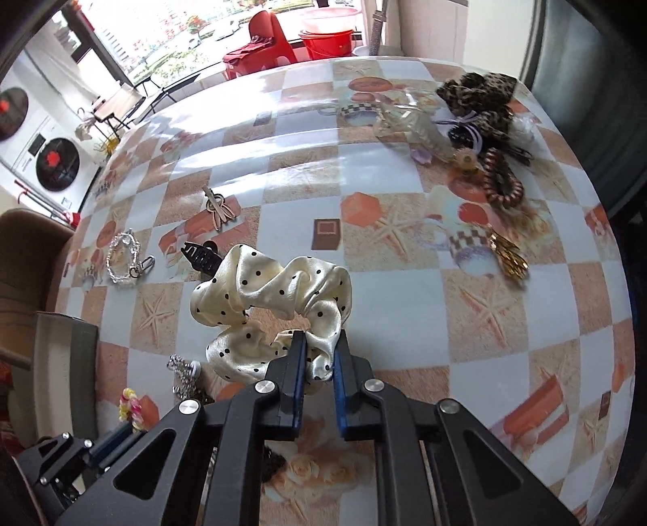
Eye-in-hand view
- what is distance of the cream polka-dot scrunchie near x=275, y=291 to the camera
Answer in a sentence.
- It's about 112 millimetres away.
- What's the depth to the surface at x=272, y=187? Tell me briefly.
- Approximately 203 millimetres.
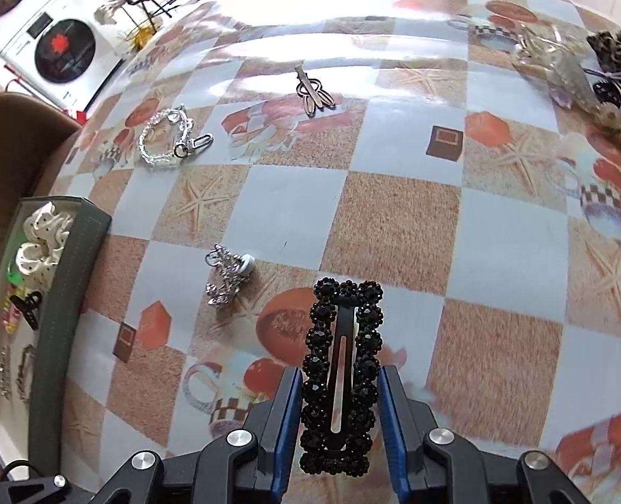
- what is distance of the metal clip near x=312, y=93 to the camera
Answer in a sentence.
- It's about 221 millimetres away.
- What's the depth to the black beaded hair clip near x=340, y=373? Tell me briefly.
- Approximately 116 millimetres.
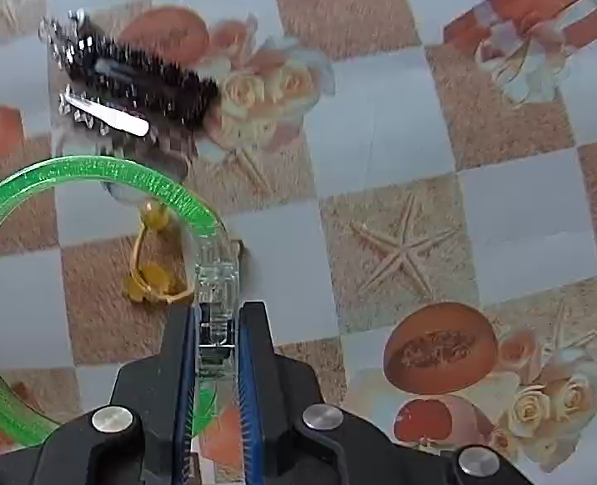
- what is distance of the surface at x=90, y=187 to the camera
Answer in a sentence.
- It's about 242 millimetres away.
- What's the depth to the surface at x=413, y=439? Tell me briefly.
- Approximately 220 millimetres.
